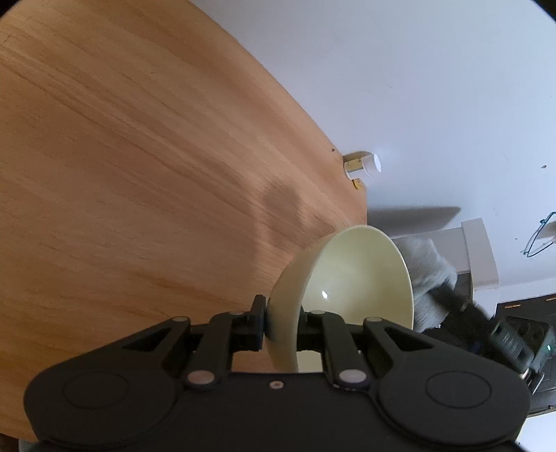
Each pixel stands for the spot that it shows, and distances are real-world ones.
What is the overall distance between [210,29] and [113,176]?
0.805 feet

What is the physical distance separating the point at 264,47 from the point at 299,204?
239mm

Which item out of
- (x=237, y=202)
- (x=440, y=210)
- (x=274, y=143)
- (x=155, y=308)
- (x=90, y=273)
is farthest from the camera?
(x=440, y=210)

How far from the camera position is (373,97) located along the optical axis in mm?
368

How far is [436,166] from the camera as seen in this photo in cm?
48.4

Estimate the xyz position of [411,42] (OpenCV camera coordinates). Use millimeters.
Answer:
(187, -270, 259)

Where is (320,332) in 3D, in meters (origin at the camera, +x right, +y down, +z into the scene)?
(0.016, 0.037, 0.096)

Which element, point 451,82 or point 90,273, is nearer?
point 90,273

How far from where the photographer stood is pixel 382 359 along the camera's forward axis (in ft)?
0.23

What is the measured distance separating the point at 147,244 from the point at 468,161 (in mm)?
594

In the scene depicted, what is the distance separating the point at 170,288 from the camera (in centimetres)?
19.6

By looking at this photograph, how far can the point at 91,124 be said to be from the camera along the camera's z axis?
15.1cm

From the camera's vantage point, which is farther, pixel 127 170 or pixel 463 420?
pixel 127 170

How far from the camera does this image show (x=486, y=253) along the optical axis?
0.45 meters

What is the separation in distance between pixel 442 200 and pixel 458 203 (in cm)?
5.4

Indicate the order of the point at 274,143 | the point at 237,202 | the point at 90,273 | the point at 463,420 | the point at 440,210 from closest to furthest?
the point at 463,420 → the point at 90,273 → the point at 237,202 → the point at 274,143 → the point at 440,210

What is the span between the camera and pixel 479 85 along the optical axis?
0.28 meters

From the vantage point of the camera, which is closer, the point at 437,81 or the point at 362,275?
the point at 362,275

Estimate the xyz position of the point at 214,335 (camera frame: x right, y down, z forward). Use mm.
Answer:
(-21, 32, 81)

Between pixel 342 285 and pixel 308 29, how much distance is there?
1.079ft

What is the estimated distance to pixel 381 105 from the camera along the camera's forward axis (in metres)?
0.38

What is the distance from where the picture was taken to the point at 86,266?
14.4 cm

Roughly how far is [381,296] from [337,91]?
1.105 ft
